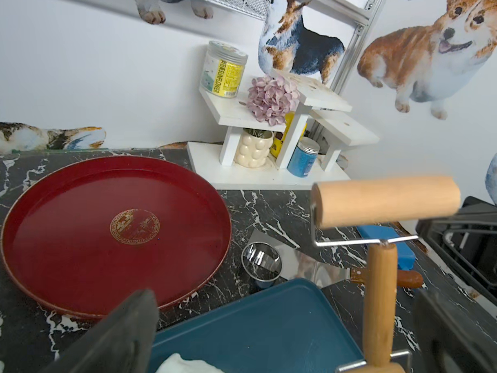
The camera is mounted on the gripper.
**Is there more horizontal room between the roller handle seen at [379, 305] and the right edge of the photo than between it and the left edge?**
no

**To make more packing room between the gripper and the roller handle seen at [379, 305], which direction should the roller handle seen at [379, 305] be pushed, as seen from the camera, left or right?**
right

